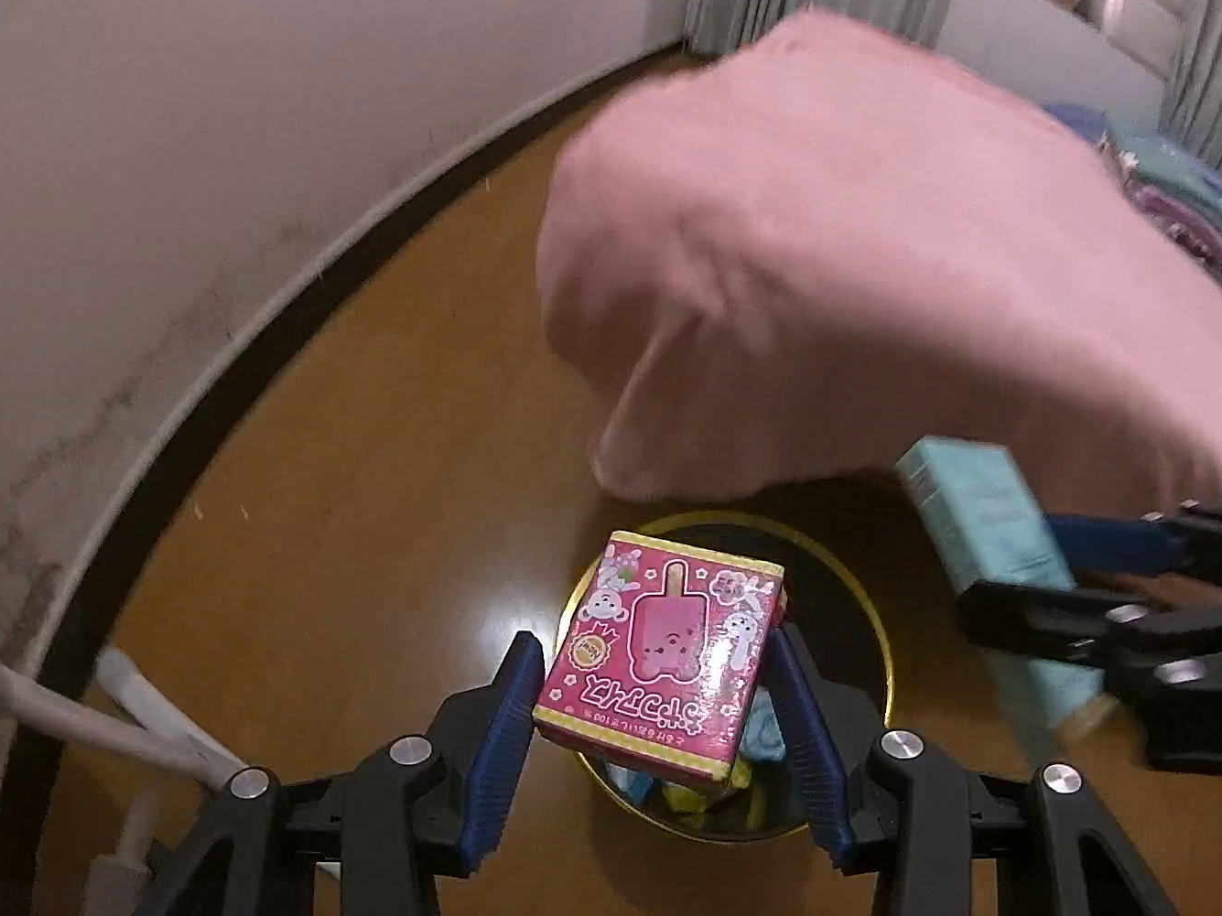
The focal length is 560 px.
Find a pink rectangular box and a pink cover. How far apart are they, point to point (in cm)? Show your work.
Pink rectangular box: at (649, 685), depth ≈ 10.7 cm
Pink cover: at (812, 252), depth ≈ 32.9 cm
Gap across the image ≈ 22.4 cm
Depth gap = 32.9 − 10.7 = 22.2 cm
Distance = √(gap across the image² + depth gap²) = √(22.4² + 22.2²) = 31.5 cm
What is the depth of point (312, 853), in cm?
6.1
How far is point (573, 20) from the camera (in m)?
1.13
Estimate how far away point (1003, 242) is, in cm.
42.3
